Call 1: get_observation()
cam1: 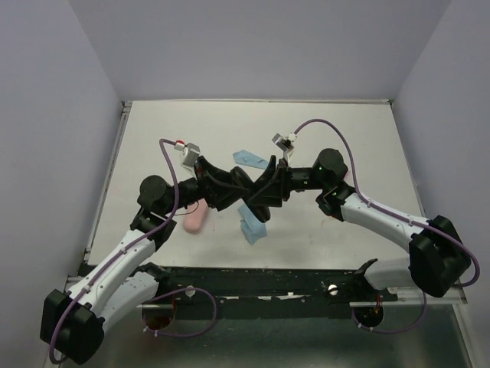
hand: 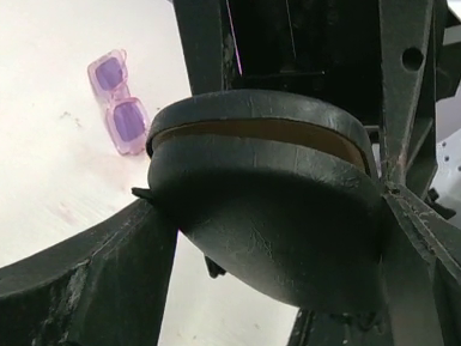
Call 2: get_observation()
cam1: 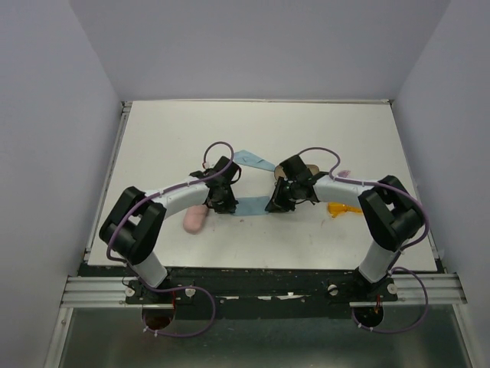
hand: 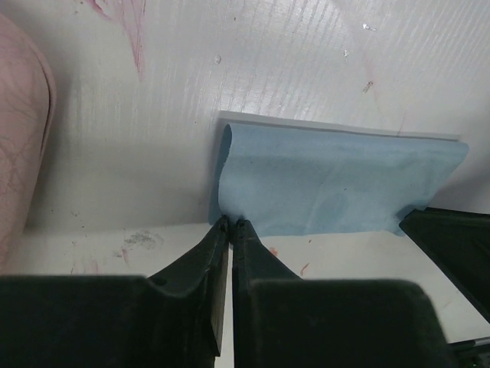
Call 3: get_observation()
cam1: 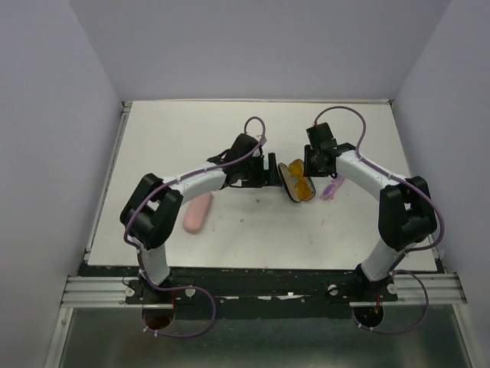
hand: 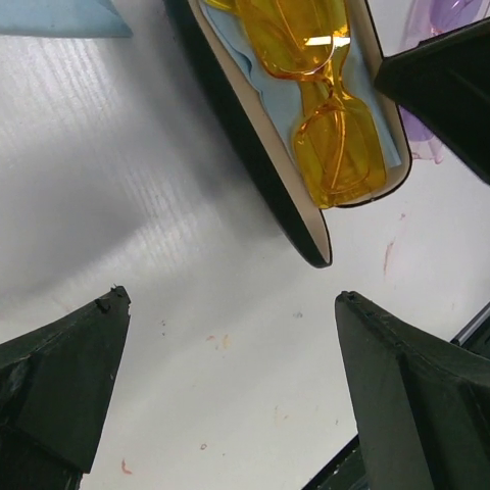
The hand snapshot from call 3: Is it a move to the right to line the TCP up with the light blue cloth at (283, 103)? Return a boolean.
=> True
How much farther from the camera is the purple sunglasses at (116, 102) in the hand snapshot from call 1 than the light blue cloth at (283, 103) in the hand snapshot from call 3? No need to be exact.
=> 33 cm.
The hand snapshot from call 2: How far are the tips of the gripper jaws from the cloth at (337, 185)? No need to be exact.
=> 6 cm.
